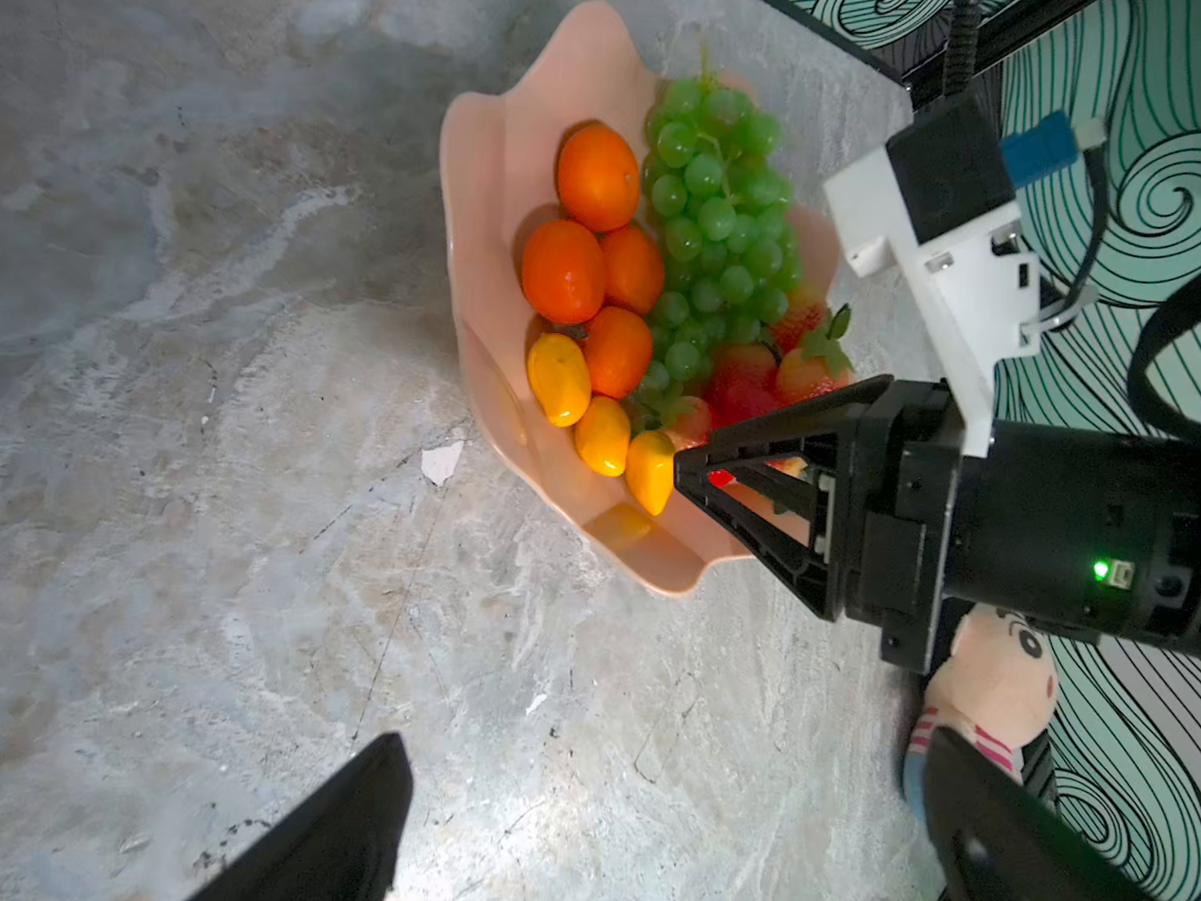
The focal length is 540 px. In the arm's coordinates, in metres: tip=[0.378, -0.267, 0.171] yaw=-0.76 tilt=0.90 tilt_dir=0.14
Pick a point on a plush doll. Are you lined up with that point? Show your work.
Plush doll: at (992, 692)
Going straight down, the gripper lands at: (414, 647)
Gap right in the picture ≈ 0.389 m
Gap up in the picture ≈ -0.059 m
Picture right, in the arm's axes = (cos(yaw), sin(yaw)) = (cos(-0.76), sin(-0.76)) = (0.725, -0.689)
Picture up, in the arm's axes = (-sin(yaw), cos(yaw)) = (0.689, 0.725)
Move = gap right · picture right + gap up · picture up = 0.389 · (0.725, -0.689) + (-0.059) · (0.689, 0.725) = (0.241, -0.311) m
New position = tip + move = (0.378, -0.267) + (0.241, -0.311) = (0.619, -0.578) m
Distance to move = √(0.241² + (-0.311)²) = 0.393 m
Lined up (within 0.02 m)? 0.393 ≥ 0.02, so no
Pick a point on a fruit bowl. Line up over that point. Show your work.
Fruit bowl: at (586, 79)
Going straight down, the gripper lands at: (414, 647)
Gap right in the picture ≈ 0.040 m
Gap up in the picture ≈ 0.232 m
Picture right, in the arm's axes = (cos(yaw), sin(yaw)) = (cos(-0.76), sin(-0.76)) = (0.725, -0.689)
Picture up, in the arm's axes = (-sin(yaw), cos(yaw)) = (0.689, 0.725)
Move = gap right · picture right + gap up · picture up = 0.040 · (0.725, -0.689) + 0.232 · (0.689, 0.725) = (0.189, 0.141) m
New position = tip + move = (0.378, -0.267) + (0.189, 0.141) = (0.567, -0.126) m
Distance to move = √(0.189² + 0.141²) = 0.236 m
Lined up before the move (within 0.02 m)? 0.236 ≥ 0.02, so no
